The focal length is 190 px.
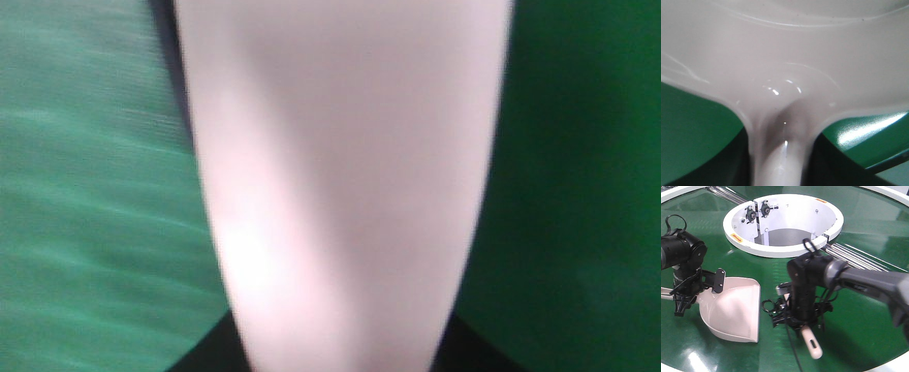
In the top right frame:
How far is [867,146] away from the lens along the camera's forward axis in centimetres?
21.8

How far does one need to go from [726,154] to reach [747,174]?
0.052 ft

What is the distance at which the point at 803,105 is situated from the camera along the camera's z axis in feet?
0.37

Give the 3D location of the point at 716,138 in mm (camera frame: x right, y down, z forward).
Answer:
(-80, 69, 244)

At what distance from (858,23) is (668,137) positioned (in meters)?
0.26

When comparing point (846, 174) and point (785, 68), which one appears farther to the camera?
point (785, 68)

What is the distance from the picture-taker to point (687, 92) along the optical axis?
0.18 metres

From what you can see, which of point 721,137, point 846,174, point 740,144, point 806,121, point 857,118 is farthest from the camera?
point 721,137

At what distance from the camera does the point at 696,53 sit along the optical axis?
116 millimetres

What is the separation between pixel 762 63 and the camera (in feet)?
0.40

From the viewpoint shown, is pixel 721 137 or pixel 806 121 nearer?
pixel 806 121

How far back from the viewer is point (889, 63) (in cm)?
11.6

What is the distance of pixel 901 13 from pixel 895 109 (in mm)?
75

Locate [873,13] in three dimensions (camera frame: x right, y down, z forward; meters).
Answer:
(0.054, -0.041, 0.110)

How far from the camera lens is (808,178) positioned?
0.09 m

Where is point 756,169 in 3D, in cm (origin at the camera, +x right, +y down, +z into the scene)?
(-1.1, 4.1, 9.3)

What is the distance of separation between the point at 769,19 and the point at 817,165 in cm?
8.5

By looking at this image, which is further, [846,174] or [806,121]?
[806,121]

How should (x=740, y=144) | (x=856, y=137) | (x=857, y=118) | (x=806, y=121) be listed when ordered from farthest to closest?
(x=856, y=137)
(x=857, y=118)
(x=806, y=121)
(x=740, y=144)

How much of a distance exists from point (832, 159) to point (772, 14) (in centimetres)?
8.5

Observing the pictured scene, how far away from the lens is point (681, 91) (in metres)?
0.17

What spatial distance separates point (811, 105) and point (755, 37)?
54mm

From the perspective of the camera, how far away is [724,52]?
119 mm
